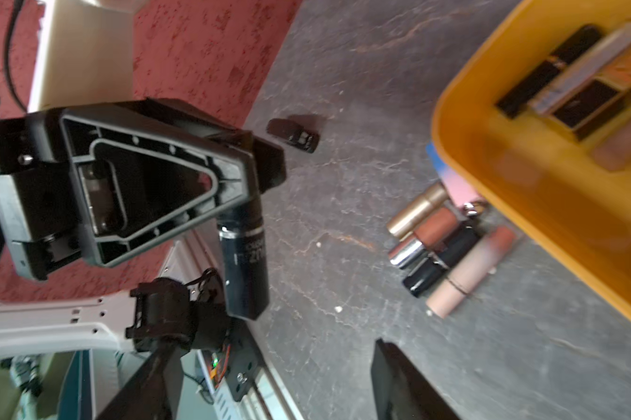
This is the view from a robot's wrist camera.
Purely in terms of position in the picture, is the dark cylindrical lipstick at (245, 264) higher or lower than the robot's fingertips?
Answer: higher
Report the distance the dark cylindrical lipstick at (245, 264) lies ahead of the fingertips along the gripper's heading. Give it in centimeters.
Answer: 4.3 centimeters
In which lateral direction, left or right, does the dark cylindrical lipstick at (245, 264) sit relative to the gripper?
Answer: left
